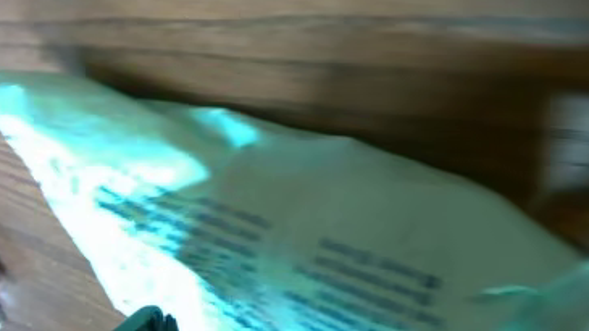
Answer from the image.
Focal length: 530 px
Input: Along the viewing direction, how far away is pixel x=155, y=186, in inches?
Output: 3.7in
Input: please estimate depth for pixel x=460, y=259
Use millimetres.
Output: 68mm
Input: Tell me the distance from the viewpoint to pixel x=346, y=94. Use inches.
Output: 3.5in
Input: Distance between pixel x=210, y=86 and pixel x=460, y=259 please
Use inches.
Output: 2.4in
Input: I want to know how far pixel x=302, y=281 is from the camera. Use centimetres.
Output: 7.5cm
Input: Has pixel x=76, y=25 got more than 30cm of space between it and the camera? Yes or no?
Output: no
